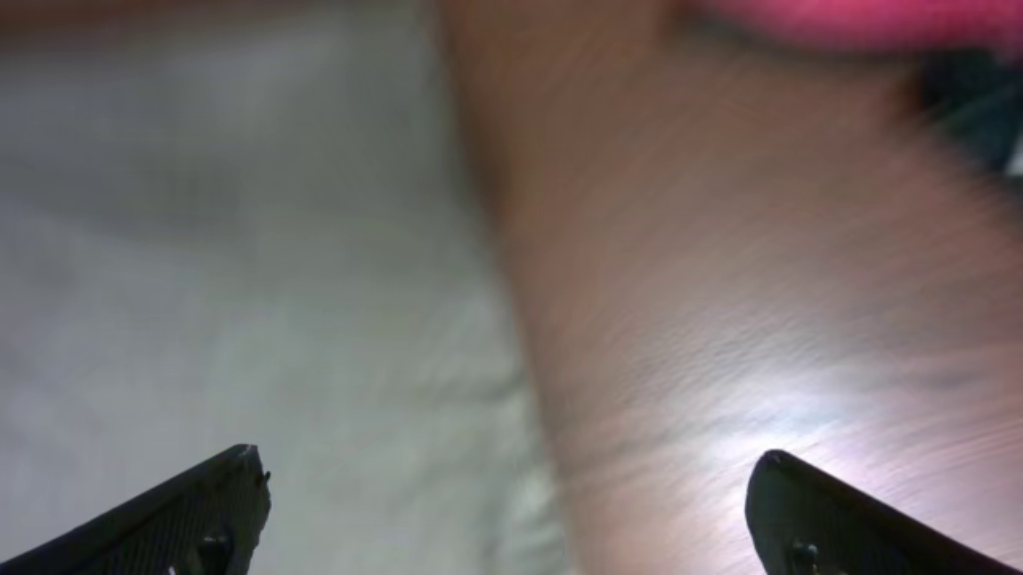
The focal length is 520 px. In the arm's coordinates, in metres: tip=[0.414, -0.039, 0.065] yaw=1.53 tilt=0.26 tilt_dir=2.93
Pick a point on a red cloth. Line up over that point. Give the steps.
Red cloth: at (833, 24)
Spot straight below the gripper: (497, 351)
Error right in the picture ≈ 0.094 m
Error up in the picture ≈ 0.099 m
Picture right, in the arm's axes = (cos(yaw), sin(yaw)) = (cos(1.53), sin(1.53)) = (0.041, 0.999)
Picture up, in the arm's axes = (-sin(yaw), cos(yaw)) = (-0.999, 0.041)
Move = error right × picture right + error up × picture up = 0.094 × (0.041, 0.999) + 0.099 × (-0.999, 0.041) = (-0.095, 0.098) m
New position = tip + move = (0.414, -0.039) + (-0.095, 0.098) = (0.319, 0.059) m
Length of the move = √((-0.095)² + 0.098²) = 0.136 m
Lined up already (within 0.02 m)? 0.136 ≥ 0.02, so no
